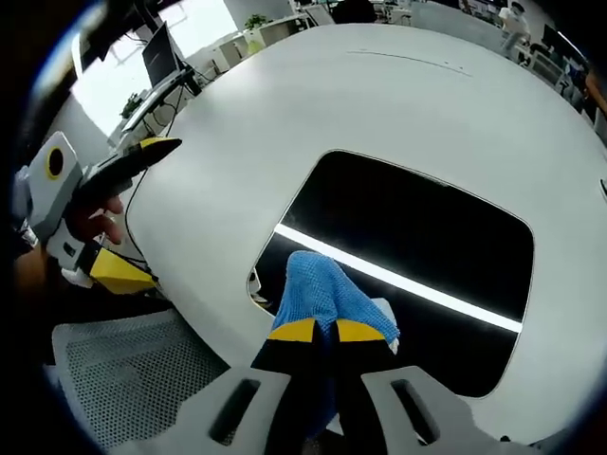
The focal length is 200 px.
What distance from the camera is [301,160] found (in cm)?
20.5

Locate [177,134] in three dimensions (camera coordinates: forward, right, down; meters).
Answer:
(0.353, -0.323, -0.231)

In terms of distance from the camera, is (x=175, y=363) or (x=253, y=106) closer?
(x=175, y=363)

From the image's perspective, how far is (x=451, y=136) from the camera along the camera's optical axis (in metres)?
0.175

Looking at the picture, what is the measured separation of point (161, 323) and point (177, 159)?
0.939 feet

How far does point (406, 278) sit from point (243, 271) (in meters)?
0.137

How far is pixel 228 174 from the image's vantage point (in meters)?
0.228

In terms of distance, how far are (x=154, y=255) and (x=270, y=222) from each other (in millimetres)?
193

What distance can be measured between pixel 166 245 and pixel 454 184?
0.342 metres

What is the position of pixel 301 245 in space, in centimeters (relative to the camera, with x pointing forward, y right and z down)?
(16.4, -1.1, 1.1)

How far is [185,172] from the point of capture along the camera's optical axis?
10.37 inches

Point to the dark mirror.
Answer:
(427,237)

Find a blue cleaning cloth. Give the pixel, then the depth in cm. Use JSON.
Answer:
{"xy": [322, 289], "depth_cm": 12.3}

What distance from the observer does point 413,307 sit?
0.124 meters

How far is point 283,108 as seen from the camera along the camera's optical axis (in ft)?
0.852

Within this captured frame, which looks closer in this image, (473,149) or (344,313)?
(344,313)

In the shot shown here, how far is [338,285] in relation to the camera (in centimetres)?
12.8

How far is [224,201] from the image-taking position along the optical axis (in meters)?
0.211

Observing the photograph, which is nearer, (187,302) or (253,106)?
(187,302)
